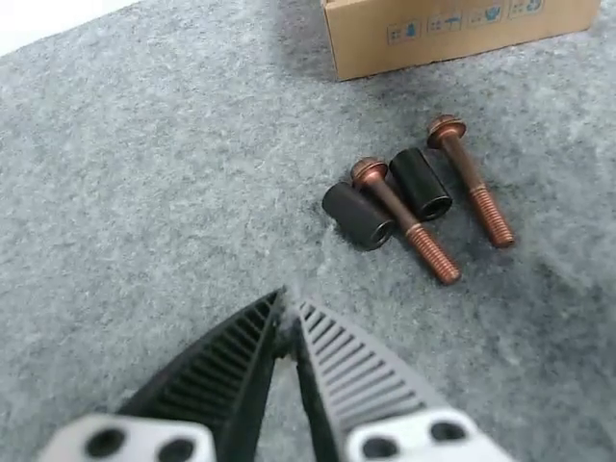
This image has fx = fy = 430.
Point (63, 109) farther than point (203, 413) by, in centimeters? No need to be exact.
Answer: roughly 24 cm
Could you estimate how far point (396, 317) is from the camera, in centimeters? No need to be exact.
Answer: roughly 19 cm
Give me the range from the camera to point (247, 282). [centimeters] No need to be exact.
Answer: roughly 21 cm
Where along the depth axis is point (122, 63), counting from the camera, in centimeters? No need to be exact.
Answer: roughly 34 cm
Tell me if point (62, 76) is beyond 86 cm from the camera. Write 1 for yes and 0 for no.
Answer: 0
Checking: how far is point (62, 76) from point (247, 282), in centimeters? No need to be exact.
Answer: roughly 26 cm
